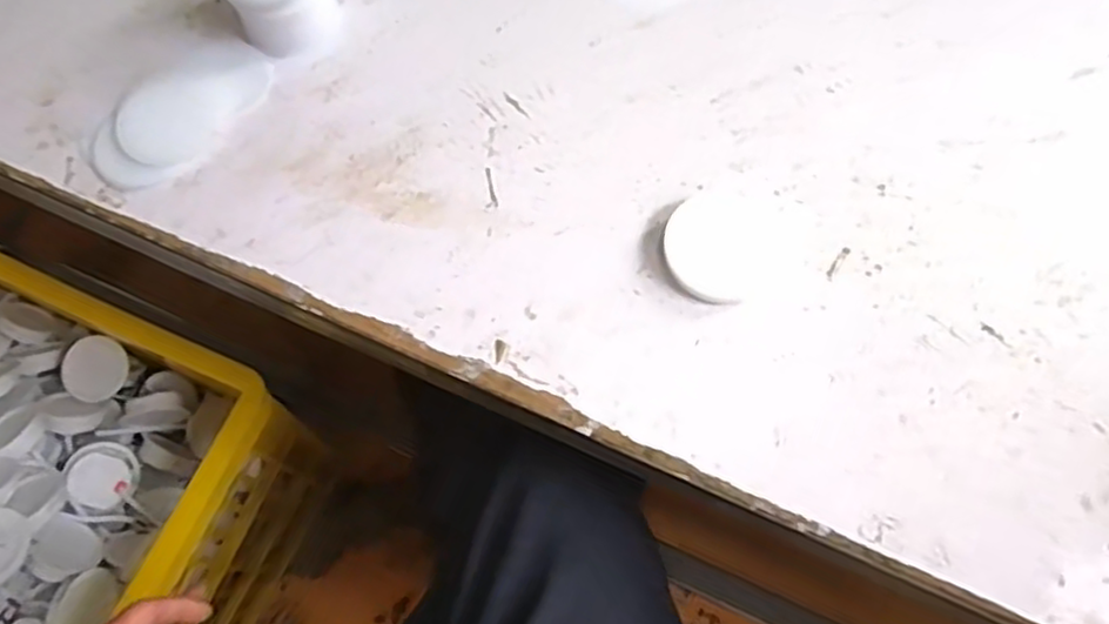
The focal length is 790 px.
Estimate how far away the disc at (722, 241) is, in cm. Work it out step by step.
Opposite edges: (661, 245), (799, 245)
Physical span ≈ 7.7 cm
Apparent span = 799 - 661 = 138 px
Depth = focal length · physical span / apparent span = 790 · 7.7 / 138 = 44.1 cm
